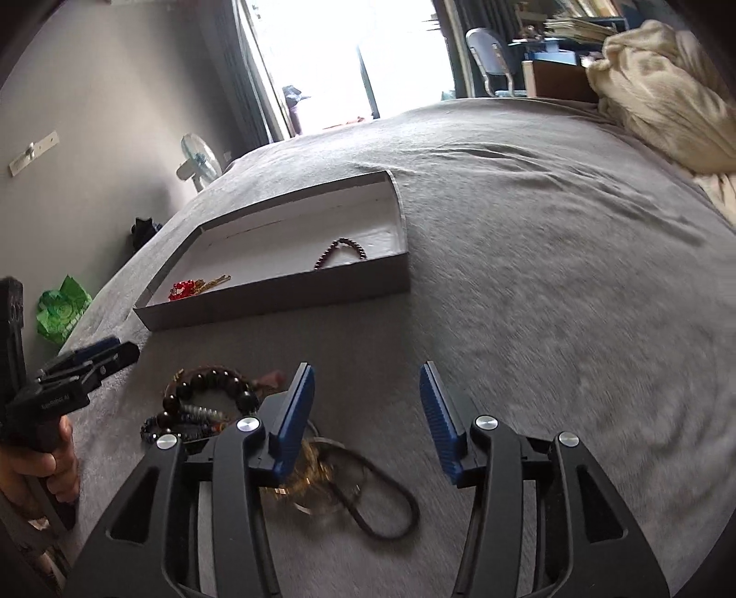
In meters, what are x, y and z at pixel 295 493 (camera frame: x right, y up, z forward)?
(-0.036, -0.100, 0.120)

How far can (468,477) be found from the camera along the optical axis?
0.200ft

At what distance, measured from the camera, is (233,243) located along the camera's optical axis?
14.21 inches

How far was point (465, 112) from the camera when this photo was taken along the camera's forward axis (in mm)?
691

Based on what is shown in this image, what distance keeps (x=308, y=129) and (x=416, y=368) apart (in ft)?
10.245

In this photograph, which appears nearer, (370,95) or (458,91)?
(458,91)

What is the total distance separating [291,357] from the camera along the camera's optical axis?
19.1 centimetres

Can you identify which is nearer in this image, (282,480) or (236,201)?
(282,480)

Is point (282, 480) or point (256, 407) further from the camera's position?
point (256, 407)

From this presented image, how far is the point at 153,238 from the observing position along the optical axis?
53.7 cm

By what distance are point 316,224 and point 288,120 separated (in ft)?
8.621

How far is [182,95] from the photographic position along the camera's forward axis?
54.63 inches

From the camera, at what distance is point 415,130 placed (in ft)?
2.005

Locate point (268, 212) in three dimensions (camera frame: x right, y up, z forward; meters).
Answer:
(-0.132, 0.123, 0.361)

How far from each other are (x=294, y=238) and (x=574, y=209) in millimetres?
327

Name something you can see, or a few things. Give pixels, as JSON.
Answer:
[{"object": "dark bead bracelet", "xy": [342, 251]}, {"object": "black cord", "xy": [363, 497]}, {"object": "green bag", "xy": [62, 309]}]

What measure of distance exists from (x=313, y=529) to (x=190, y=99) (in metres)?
2.567

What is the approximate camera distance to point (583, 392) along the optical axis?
117 millimetres
